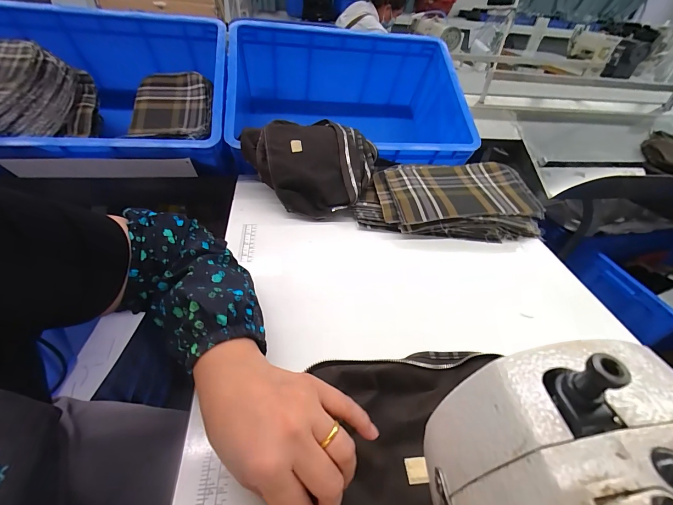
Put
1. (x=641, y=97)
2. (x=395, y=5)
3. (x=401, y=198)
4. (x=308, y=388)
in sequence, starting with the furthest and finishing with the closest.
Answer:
1. (x=395, y=5)
2. (x=641, y=97)
3. (x=401, y=198)
4. (x=308, y=388)

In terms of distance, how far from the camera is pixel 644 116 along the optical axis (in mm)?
1109

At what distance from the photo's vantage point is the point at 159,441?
0.353 meters

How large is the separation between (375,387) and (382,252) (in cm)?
26.2

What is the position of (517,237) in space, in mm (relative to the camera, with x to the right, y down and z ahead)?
(312, -26, 524)

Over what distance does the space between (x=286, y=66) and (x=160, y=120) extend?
0.335 metres

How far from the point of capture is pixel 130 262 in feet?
0.974

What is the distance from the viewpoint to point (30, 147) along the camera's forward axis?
0.500 meters

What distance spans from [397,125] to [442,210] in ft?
1.609

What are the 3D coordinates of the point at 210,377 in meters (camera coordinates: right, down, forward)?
(-0.100, 0.099, 0.241)

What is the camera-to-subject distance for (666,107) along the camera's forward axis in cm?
109.8

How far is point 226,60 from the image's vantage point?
1.948 feet

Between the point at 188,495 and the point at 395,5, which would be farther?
the point at 395,5

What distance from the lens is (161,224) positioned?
332 mm

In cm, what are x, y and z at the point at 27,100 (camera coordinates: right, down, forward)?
(-54.0, -26.7, 53.2)

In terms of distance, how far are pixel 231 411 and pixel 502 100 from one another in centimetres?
120.7

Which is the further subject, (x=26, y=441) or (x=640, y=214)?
(x=640, y=214)

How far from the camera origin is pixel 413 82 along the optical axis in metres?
0.877

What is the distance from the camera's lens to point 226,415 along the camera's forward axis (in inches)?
8.71

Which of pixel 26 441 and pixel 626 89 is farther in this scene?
pixel 626 89

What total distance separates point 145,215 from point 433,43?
2.639ft

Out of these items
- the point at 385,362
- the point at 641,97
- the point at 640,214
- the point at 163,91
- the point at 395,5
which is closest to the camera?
the point at 385,362

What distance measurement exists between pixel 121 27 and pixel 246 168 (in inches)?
15.94
